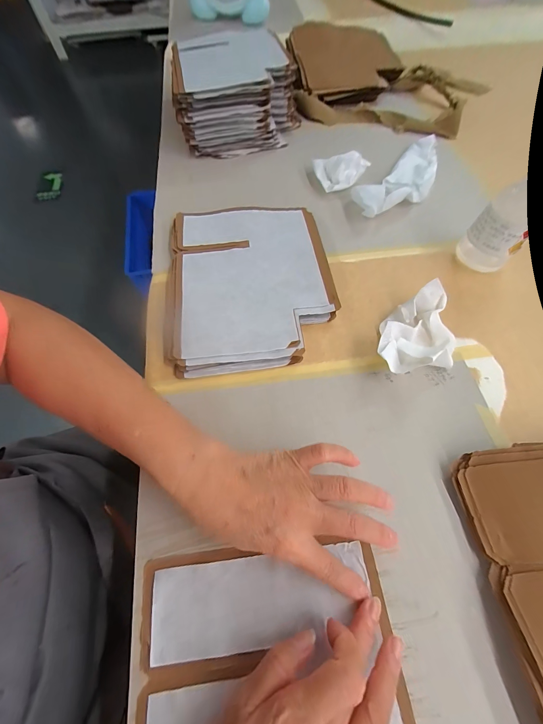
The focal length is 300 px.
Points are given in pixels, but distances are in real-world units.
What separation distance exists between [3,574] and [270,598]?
185 mm

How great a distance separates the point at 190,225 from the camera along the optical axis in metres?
0.431

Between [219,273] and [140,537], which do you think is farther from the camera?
[219,273]

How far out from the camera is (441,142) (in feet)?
1.745

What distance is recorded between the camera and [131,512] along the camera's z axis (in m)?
0.373

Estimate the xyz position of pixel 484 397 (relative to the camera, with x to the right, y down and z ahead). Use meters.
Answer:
(0.233, 0.039, 0.326)

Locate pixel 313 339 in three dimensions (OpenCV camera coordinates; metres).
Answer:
(0.051, -0.027, 0.362)

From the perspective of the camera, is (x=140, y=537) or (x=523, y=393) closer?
(x=140, y=537)

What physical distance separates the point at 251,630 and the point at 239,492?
0.113 meters

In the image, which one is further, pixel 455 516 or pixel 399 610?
pixel 455 516

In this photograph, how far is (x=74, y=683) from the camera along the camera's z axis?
237 millimetres

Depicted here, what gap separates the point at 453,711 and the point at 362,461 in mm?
179

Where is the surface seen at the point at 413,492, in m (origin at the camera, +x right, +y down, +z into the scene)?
(0.138, 0.127, 0.291)

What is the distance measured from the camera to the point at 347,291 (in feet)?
1.300

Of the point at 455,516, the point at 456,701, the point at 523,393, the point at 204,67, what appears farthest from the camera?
the point at 204,67

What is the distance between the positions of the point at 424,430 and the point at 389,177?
416mm

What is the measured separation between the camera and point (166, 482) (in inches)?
9.00

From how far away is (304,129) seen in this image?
1.904ft

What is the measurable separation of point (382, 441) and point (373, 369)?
8.1 centimetres

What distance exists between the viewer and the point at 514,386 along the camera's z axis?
0.332 meters

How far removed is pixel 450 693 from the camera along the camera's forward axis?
219 mm

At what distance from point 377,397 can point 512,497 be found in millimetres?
139

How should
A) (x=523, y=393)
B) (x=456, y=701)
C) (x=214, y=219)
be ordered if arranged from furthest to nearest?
(x=214, y=219) > (x=523, y=393) > (x=456, y=701)
